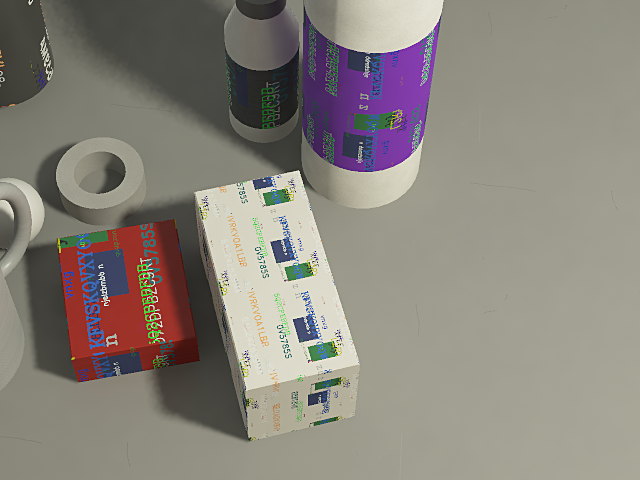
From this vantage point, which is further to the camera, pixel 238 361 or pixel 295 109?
pixel 295 109

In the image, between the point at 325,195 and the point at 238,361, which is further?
the point at 325,195

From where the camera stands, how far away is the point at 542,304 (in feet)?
2.564

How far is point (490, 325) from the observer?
30.44 inches

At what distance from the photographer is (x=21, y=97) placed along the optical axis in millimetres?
843

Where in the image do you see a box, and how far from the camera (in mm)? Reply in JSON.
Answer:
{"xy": [126, 300], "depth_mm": 742}

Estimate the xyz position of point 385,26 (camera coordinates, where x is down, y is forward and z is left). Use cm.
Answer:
(-11.0, 67.1, -3.4)

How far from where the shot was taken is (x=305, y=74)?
0.745 m

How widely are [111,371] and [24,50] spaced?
21.6 centimetres

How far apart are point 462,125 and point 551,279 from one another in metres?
0.126

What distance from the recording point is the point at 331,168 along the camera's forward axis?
2.585ft

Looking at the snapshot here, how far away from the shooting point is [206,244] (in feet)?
2.384

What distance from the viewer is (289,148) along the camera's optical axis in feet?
2.752

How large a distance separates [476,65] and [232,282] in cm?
27.1

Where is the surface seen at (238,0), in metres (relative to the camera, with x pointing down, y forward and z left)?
(-0.138, 0.748, 0.047)

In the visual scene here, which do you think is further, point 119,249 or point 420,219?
point 420,219

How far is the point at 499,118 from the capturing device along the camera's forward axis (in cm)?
85.5

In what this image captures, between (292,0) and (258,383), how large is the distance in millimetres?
335
